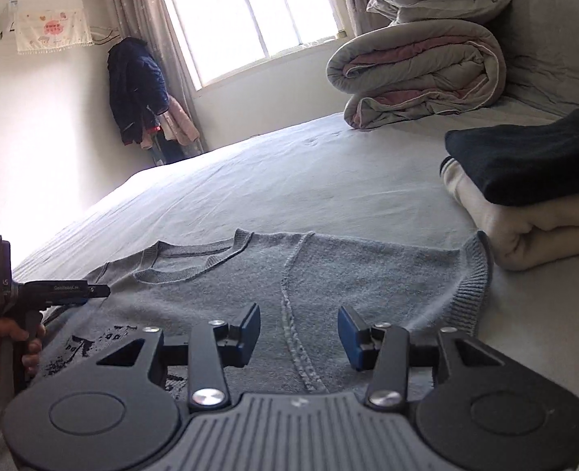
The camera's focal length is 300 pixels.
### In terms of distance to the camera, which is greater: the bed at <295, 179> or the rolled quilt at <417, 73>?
The farther one is the rolled quilt.

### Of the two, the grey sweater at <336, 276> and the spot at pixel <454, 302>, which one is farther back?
The more distant is the grey sweater at <336, 276>.

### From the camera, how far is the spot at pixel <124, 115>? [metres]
About 2.06 meters from the camera.

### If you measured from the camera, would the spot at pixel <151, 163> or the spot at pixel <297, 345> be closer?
The spot at pixel <297, 345> is closer.

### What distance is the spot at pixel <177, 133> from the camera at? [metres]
Approximately 2.32 meters.

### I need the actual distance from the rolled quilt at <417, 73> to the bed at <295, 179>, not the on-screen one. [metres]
Around 0.47 meters, point to point.

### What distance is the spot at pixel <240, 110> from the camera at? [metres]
The spot at pixel <240, 110> sits about 2.33 meters away.

